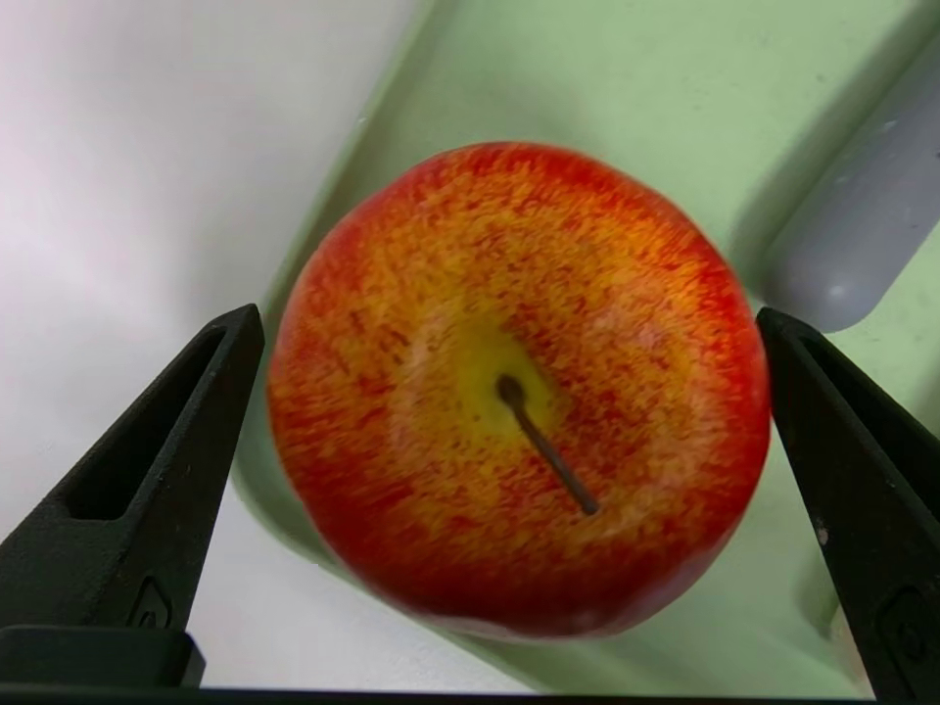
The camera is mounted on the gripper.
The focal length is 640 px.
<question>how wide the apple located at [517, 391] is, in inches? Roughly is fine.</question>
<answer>about 3 in</answer>
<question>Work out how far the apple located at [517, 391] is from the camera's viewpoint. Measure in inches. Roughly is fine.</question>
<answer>about 3 in</answer>
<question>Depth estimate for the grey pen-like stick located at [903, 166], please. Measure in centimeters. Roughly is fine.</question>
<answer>about 12 cm</answer>
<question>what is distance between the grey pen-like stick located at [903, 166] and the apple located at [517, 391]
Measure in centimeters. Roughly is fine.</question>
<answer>about 9 cm</answer>
